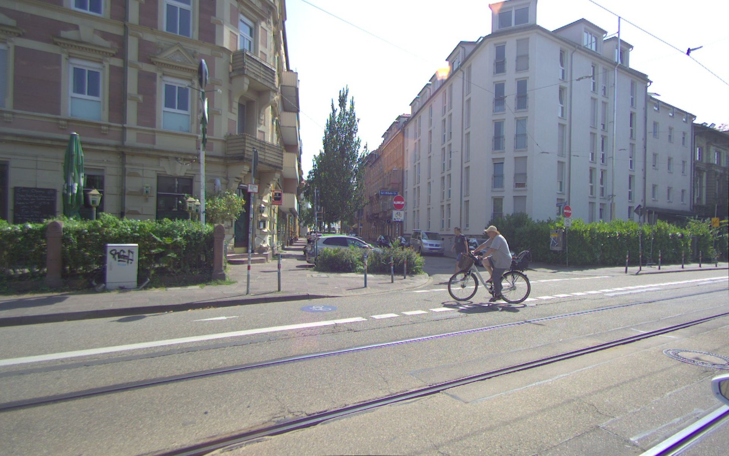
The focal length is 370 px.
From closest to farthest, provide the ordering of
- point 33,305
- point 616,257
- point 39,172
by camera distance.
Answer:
point 33,305 < point 39,172 < point 616,257

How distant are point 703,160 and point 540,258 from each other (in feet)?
119

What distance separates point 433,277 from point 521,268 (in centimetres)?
546

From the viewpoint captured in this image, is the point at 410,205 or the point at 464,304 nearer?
the point at 464,304

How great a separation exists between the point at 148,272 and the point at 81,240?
157 cm

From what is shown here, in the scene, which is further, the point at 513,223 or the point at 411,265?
the point at 513,223

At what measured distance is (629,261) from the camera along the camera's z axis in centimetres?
2167

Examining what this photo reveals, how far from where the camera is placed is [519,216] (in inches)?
947

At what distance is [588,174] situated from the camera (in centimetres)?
3056

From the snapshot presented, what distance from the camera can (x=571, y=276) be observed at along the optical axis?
14.2 metres

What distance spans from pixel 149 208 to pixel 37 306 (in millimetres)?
8099

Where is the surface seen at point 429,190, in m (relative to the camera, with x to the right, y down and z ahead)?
(6.59, -4.06, 39.56)

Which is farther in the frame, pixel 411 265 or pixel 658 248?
pixel 658 248

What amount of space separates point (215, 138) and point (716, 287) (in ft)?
59.4

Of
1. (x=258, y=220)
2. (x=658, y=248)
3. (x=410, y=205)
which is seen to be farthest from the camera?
(x=410, y=205)

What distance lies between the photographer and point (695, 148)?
41984 millimetres

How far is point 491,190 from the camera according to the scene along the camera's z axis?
89.5 feet

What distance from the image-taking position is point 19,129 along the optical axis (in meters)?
12.5

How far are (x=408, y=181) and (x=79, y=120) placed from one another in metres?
37.8

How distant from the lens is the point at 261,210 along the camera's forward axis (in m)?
17.7

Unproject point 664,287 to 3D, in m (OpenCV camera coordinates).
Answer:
(8.80, 1.63, 11.09)

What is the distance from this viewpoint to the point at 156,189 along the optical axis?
48.0 feet

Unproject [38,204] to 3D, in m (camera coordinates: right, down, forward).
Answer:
(-11.20, -0.85, 12.74)
